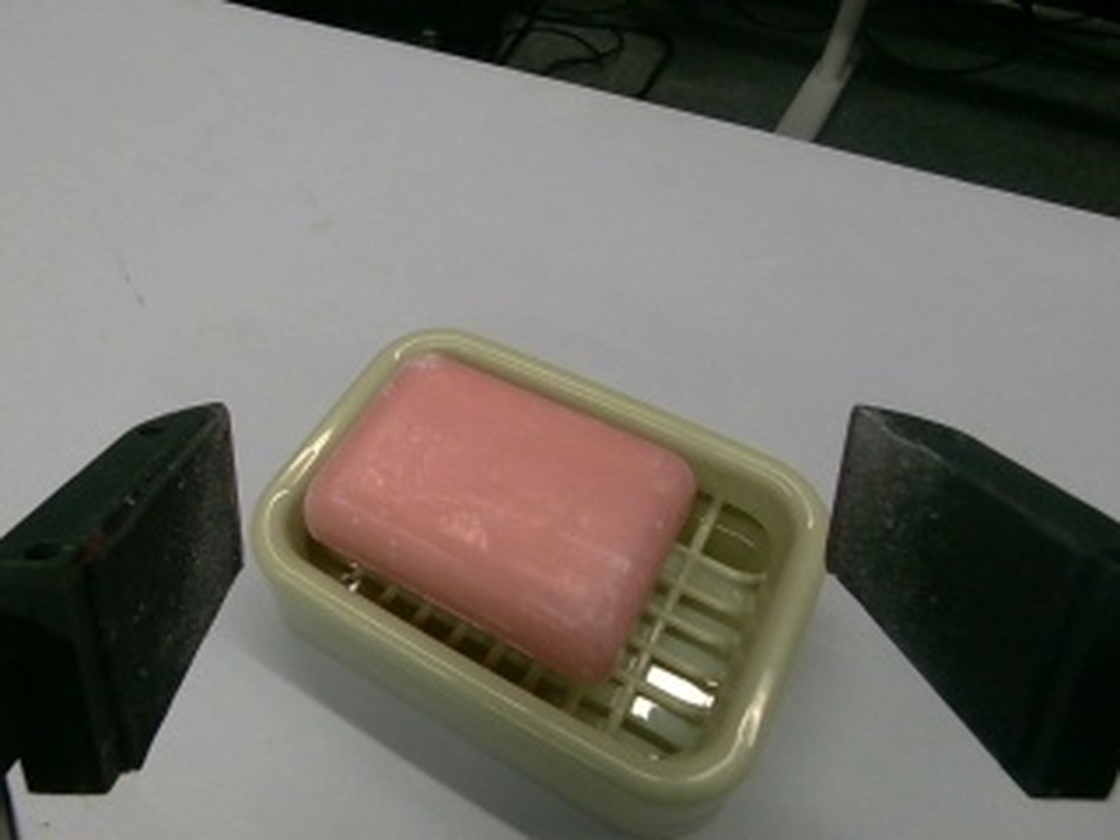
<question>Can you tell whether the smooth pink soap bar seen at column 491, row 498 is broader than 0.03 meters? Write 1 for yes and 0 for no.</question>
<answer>1</answer>
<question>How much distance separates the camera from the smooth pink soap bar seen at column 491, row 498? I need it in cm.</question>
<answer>About 16.4 centimeters.</answer>
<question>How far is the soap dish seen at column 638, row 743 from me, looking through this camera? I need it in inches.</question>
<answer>6.0 inches, roughly.</answer>
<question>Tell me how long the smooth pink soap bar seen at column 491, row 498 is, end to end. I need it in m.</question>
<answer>I'd guess 0.075 meters.</answer>
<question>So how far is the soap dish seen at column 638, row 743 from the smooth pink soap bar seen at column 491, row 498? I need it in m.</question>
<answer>Somewhere around 0.058 meters.</answer>
